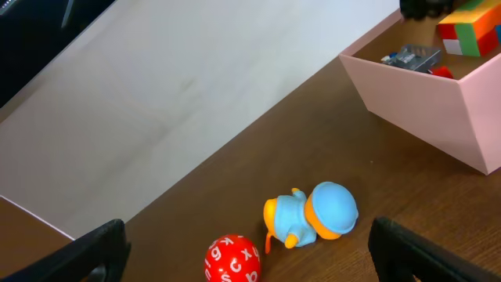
sideways and up-down fingertip shift to the ball	Left 1.9 cm / down 15.4 cm.
fingertip advance needed to reach the duck toy	13.0 cm.
side offset from the fingertips to the duck toy	Right 6.4 cm.
the ball approach depth from the fingertips	11.3 cm.
